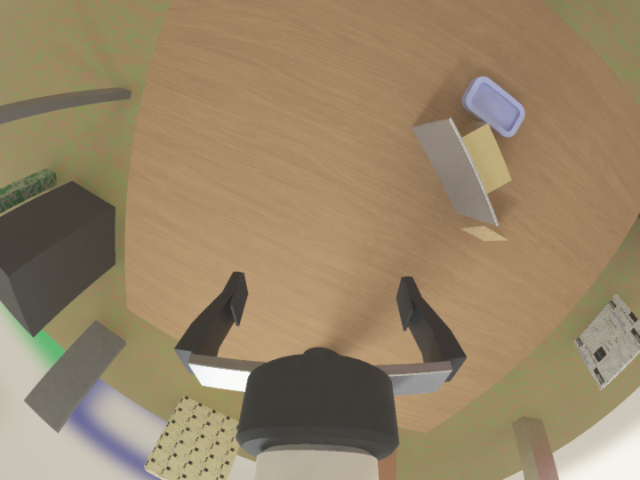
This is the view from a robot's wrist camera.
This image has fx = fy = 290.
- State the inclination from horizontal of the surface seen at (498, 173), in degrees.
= 0
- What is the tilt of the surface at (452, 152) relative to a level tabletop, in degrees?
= 68
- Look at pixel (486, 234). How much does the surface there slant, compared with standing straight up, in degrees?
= 31
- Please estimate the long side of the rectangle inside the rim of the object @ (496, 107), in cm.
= 7.3
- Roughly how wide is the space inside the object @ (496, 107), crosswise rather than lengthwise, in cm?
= 3.9
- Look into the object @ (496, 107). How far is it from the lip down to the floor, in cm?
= 1.1
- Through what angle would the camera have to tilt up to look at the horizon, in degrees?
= 62
